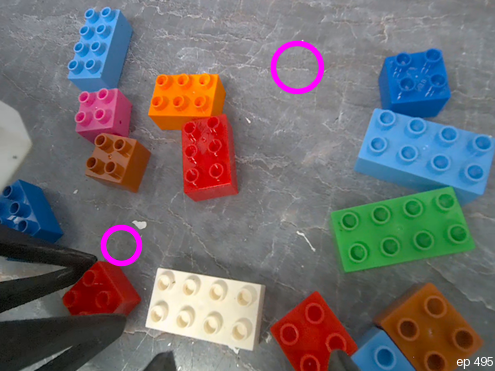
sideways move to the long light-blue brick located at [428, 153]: right 4 inches
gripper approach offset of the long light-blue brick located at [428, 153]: 3 inches
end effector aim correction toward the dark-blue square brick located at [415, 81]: right 4 inches, up 3 inches
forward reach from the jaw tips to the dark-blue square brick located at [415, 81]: 4 inches
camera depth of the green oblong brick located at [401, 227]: 6 inches
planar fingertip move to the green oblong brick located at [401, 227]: right 3 inches, up 1 inch
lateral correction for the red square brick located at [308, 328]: right
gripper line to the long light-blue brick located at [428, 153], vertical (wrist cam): up 2 inches
